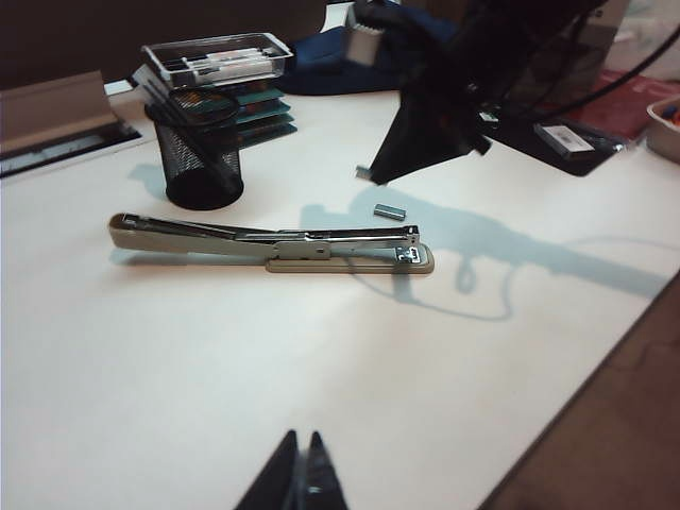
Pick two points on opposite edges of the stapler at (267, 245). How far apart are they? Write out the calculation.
True size ≈ 29.1 cm
Endpoints: (113, 239), (431, 252)
Size in the image = sqrt((431 - 113)^2 + (252 - 239)^2) = 318 px
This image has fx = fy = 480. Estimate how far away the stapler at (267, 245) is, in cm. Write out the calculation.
Distance = focal length * true size / size in the image = 480 * 29.1 / 318 = 43.9 cm
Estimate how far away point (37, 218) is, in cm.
48.6
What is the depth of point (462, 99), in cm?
34.6
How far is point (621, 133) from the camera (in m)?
0.694
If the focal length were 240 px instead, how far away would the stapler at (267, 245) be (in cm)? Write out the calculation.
Distance = focal length * true size / size in the image = 240 * 29.1 / 318 = 22.0 cm
